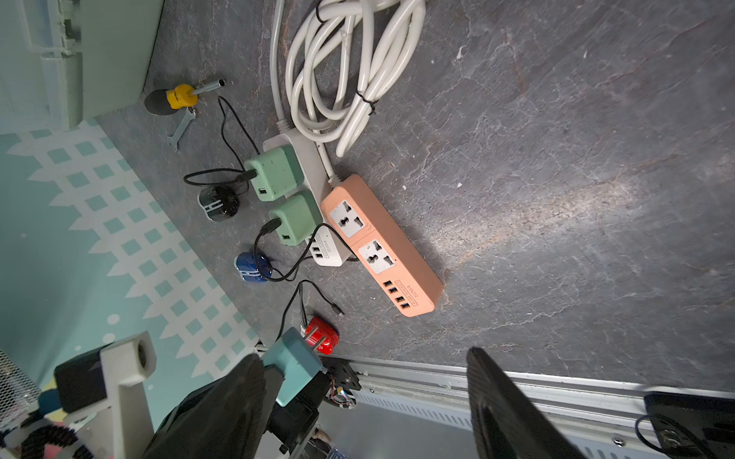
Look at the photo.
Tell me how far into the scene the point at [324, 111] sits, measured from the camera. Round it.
About 0.25 metres.
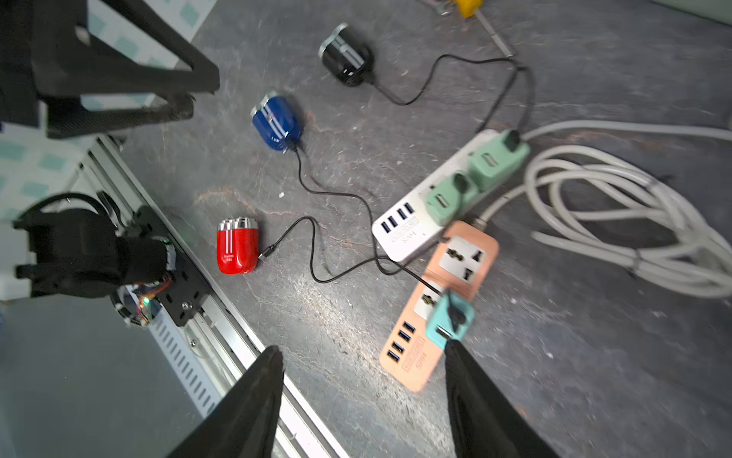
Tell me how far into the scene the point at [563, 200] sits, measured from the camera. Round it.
About 0.26 metres.
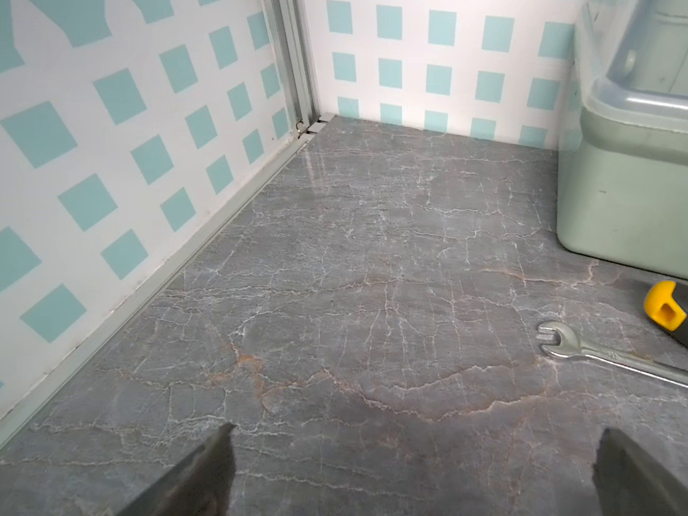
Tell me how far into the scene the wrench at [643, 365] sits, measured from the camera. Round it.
About 0.18 metres.
